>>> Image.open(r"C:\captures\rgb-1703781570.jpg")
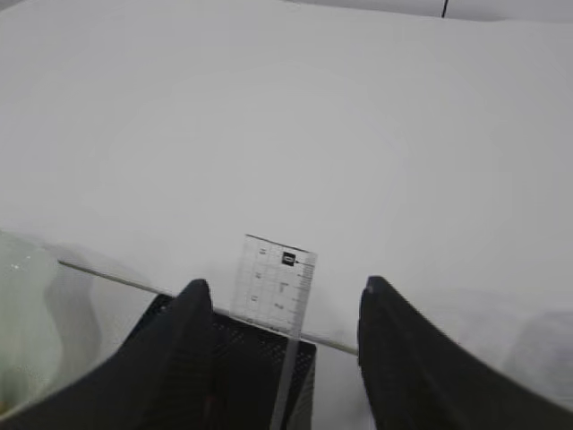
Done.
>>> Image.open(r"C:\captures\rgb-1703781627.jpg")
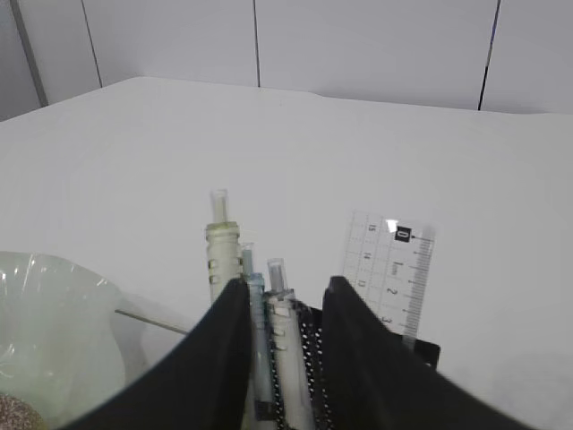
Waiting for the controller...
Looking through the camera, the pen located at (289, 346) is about 153 mm away.
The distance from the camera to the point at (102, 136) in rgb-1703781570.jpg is 457 mm.
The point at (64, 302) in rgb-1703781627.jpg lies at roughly 274 mm from the camera.
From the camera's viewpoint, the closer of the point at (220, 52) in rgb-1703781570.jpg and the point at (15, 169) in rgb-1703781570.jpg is the point at (15, 169) in rgb-1703781570.jpg.
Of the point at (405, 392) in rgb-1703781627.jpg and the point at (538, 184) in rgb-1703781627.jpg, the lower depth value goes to the point at (405, 392) in rgb-1703781627.jpg.
